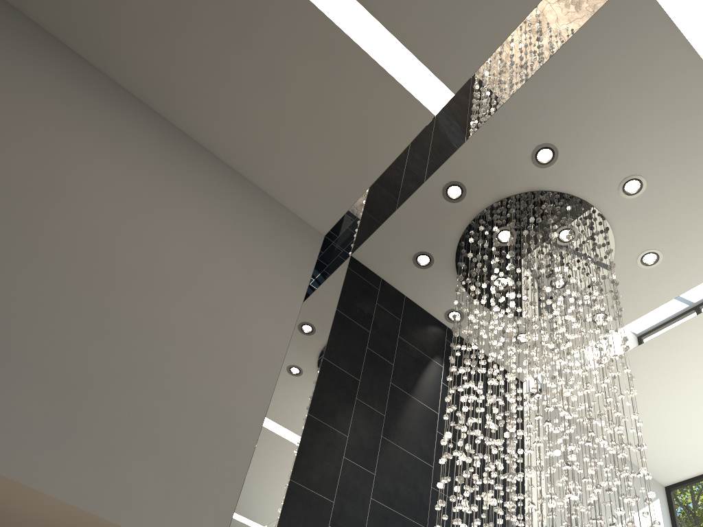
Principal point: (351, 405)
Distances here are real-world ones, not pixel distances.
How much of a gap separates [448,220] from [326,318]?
4.32ft

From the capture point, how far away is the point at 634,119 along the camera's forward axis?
13.4ft

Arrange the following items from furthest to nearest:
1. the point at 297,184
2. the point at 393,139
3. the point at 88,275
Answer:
the point at 297,184 → the point at 393,139 → the point at 88,275

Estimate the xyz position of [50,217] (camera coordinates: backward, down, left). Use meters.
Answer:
(-3.65, -1.16, 1.85)

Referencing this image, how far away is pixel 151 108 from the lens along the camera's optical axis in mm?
4606

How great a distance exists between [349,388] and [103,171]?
231 cm

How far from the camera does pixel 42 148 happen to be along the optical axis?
12.6 feet

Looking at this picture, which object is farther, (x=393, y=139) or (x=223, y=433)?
(x=393, y=139)

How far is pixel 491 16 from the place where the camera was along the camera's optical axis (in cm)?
375

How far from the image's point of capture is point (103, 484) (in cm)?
315

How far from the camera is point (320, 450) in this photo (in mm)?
4173

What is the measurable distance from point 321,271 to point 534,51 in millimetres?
2197

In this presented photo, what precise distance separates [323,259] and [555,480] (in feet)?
10.2

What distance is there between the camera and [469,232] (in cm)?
498

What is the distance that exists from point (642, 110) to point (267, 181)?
2835mm

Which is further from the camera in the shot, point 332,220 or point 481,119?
point 332,220

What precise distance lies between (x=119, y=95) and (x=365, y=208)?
2.05m

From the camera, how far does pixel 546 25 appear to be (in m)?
3.74

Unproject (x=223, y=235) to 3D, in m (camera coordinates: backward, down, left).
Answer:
(-4.50, -1.30, 0.97)

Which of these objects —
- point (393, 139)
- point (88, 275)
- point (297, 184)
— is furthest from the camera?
point (297, 184)

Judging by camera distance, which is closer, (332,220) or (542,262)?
(542,262)

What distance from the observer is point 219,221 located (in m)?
4.53

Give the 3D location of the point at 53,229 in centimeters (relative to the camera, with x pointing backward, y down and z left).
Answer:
(-363, -108, 182)
